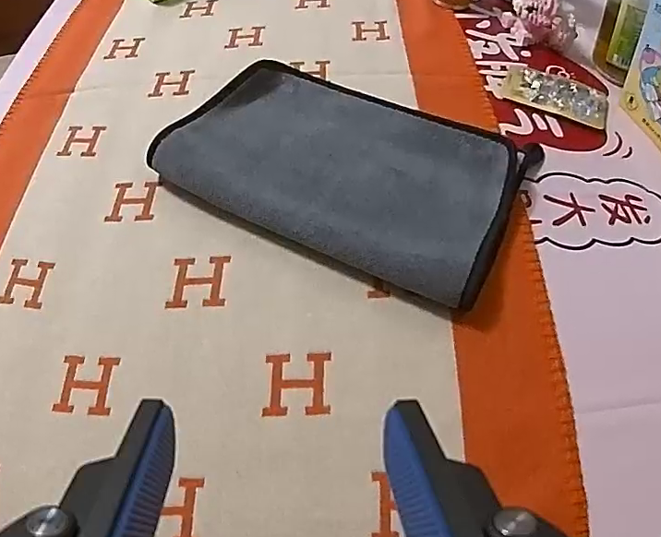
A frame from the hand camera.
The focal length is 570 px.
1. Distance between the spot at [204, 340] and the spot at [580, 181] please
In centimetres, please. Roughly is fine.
roughly 36 centimetres
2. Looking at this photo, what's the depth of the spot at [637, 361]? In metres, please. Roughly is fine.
roughly 0.38 metres
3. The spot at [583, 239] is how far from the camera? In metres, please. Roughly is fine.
roughly 0.45 metres
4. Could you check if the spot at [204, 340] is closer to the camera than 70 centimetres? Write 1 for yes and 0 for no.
1
